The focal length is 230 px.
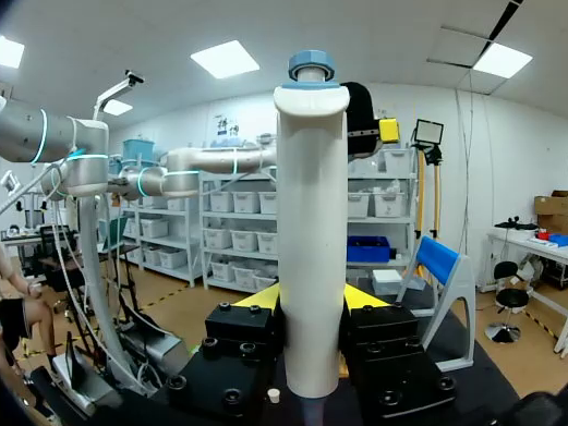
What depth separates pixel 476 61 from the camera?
1.350 m

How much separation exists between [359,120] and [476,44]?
2336 mm

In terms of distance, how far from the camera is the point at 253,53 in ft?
6.555

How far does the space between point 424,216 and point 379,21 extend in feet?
6.927

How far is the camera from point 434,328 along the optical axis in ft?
1.065

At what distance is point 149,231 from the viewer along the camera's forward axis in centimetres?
297.7

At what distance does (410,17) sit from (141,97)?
11.871ft

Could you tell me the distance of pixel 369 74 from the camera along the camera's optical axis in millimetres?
2239

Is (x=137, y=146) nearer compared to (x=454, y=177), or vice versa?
(x=454, y=177)

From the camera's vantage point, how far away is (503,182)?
1.943 m

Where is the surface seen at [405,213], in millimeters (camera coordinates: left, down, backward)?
(-1341, 10, -2315)

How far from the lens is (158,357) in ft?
2.976

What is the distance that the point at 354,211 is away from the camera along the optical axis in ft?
6.672

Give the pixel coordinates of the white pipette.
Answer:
[311, 243]

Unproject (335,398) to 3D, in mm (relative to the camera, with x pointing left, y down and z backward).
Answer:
(-82, 353, -323)

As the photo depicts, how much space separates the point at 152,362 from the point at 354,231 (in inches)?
93.52

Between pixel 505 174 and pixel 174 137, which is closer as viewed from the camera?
pixel 505 174

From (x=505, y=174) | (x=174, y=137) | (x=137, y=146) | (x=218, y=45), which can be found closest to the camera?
(x=218, y=45)
